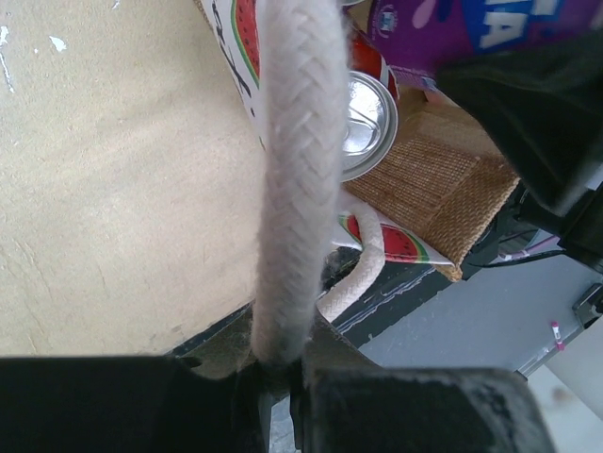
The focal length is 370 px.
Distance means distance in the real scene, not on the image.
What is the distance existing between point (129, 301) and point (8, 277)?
0.251 ft

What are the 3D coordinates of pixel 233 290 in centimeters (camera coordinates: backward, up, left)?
(-31.9, -5.2, 6.4)

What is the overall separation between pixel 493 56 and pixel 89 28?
197 millimetres

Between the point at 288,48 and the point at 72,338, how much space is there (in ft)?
0.935

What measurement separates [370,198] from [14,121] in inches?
8.08

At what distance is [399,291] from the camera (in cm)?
42.5

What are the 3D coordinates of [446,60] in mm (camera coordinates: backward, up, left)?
(-162, 75, -62)

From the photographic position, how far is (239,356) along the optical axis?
77 millimetres

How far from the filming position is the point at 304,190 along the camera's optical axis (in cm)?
7.3

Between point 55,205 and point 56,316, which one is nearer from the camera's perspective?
point 55,205

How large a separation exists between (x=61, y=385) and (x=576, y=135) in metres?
0.151

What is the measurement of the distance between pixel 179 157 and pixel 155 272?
9.1 centimetres

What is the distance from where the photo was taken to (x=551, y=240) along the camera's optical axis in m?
0.524

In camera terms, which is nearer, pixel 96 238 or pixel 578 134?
pixel 578 134

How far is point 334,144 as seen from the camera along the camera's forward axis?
0.073 m

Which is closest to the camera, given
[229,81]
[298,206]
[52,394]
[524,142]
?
[52,394]

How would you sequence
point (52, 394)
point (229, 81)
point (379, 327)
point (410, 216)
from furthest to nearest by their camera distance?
point (379, 327), point (229, 81), point (410, 216), point (52, 394)

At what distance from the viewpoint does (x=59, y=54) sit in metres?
0.191

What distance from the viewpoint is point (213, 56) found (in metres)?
0.226

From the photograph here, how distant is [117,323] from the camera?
0.921ft

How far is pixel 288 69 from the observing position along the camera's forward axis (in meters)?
0.071

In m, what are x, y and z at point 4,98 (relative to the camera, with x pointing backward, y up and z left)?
(-0.189, 0.068, 0.157)

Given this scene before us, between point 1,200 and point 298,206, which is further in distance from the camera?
point 1,200
